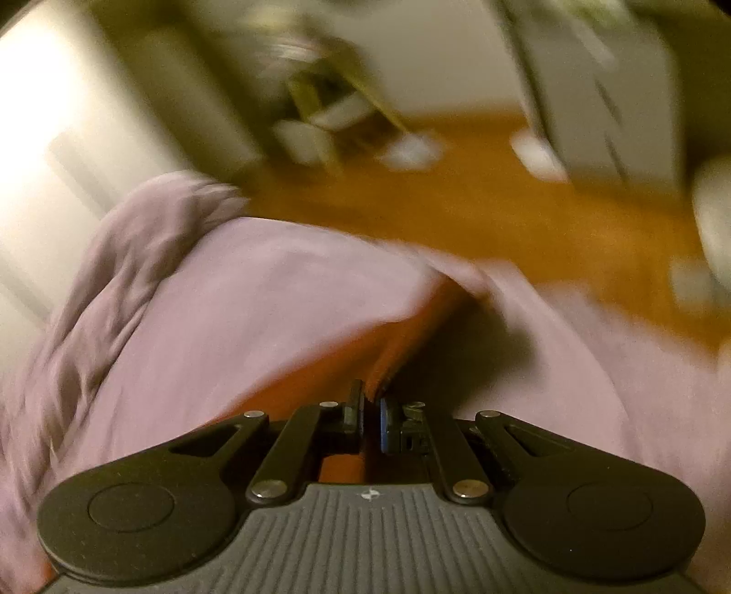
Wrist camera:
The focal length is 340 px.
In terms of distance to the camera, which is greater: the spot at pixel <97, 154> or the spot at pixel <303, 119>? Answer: the spot at pixel <303, 119>
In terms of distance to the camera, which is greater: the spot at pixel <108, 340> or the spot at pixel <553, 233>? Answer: the spot at pixel <553, 233>
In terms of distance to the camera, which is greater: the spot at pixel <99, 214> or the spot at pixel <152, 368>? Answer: the spot at pixel <99, 214>
